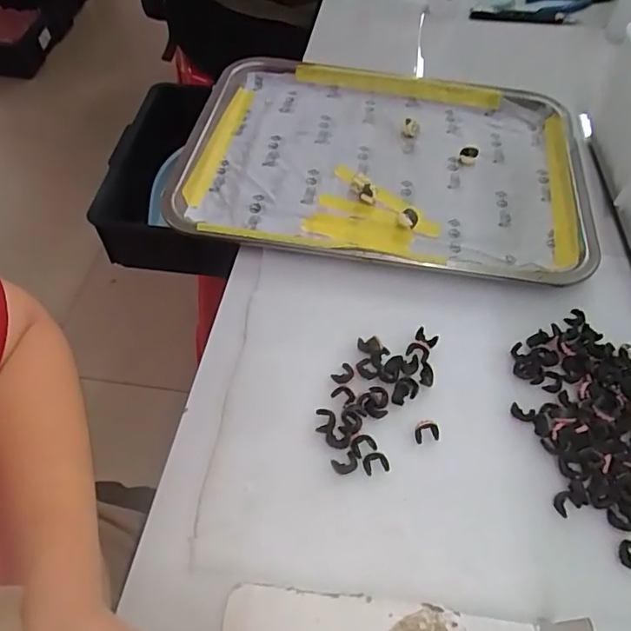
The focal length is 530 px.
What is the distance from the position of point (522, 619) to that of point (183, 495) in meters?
0.200

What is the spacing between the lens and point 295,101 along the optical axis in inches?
21.67

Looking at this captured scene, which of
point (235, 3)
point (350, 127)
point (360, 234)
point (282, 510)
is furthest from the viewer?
point (235, 3)

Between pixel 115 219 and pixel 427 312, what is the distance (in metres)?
0.493

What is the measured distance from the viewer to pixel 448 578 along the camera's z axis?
11.71 inches

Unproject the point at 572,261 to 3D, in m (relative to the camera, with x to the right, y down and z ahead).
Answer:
(0.204, -0.043, 0.425)

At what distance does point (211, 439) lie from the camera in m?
0.339

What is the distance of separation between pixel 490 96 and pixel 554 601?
0.463 meters

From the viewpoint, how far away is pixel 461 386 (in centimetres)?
36.2

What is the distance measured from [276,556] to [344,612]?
4.6 cm

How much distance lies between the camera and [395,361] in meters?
0.369

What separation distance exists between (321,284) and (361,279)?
0.031 metres

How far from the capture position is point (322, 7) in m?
0.690

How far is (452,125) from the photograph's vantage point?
0.539m

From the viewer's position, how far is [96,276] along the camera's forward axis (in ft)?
4.835

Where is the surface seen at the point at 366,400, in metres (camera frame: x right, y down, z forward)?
(0.033, 0.055, 0.349)

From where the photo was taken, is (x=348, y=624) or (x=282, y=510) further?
(x=282, y=510)

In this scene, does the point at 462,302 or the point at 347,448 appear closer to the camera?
the point at 347,448

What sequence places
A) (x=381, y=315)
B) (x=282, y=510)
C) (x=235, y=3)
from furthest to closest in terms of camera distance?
(x=235, y=3), (x=381, y=315), (x=282, y=510)

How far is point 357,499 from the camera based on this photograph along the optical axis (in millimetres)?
319

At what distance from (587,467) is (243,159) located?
376 millimetres

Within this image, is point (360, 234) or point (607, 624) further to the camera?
point (360, 234)

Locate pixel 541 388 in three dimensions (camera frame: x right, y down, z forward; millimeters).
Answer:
(154, 50, 365)
